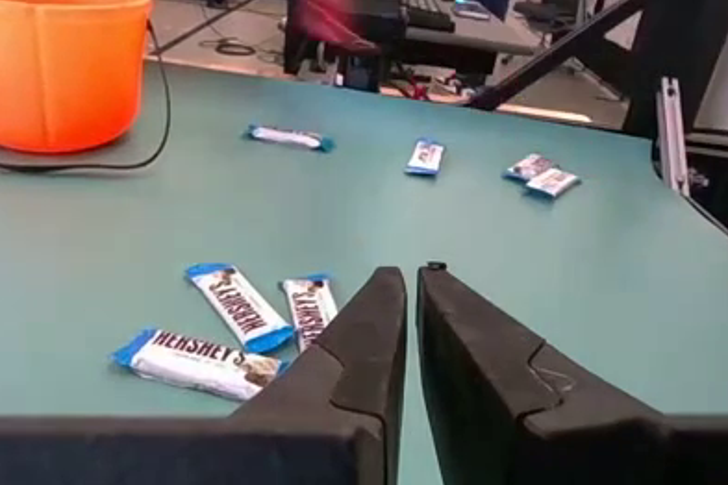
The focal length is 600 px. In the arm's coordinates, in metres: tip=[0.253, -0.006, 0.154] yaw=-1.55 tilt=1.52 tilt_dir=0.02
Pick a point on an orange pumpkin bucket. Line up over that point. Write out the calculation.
Orange pumpkin bucket: at (41, 32)
Going straight down, the gripper lands: below the image
Gap right in the image ≈ -0.248 m
Gap up in the image ≈ 0.367 m
Image right, in the arm's axes = (cos(yaw), sin(yaw)) = (cos(-1.55), sin(-1.55)) = (0.021, -1.000)
Image up, in the arm's axes = (-sin(yaw), cos(yaw)) = (1.000, 0.021)
Move = gap right × image right + gap up × image up = -0.248 × (0.021, -1.000) + 0.367 × (1.000, 0.021) = (0.362, 0.256) m
Target = tip + move = (0.253, -0.006) + (0.362, 0.256) = (0.615, 0.250) m
Length of the move = √(0.362² + 0.256²) = 0.443 m
Lined up to begin with (within 0.02 m)? 0.443 ≥ 0.02, so no
